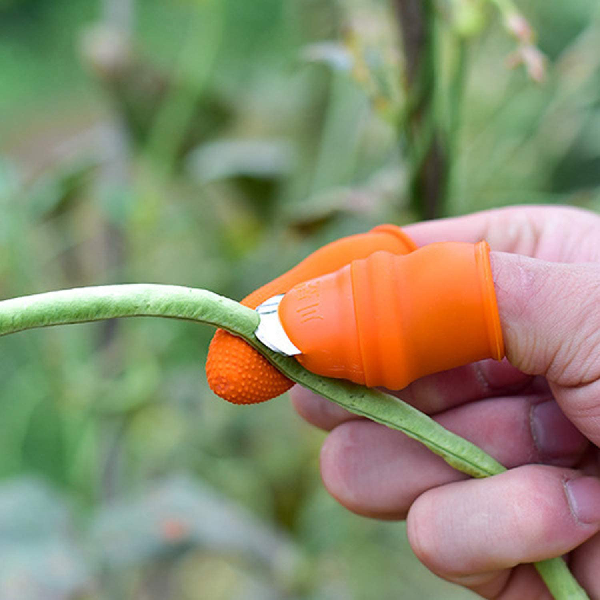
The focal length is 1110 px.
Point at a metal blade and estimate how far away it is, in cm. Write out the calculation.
Pixel: (273, 328)
Edges: (264, 302), (286, 355)
Size in the image = sqrt((286 - 264)^2 + (355 - 302)^2) = 57 px
Actual size: about 1.1 cm
Distance = focal length * actual size / size in the image = 1110 * 1.1 / 57 = 21.4 cm
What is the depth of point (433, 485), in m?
0.266
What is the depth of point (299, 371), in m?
0.228
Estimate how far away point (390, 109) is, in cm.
30.0
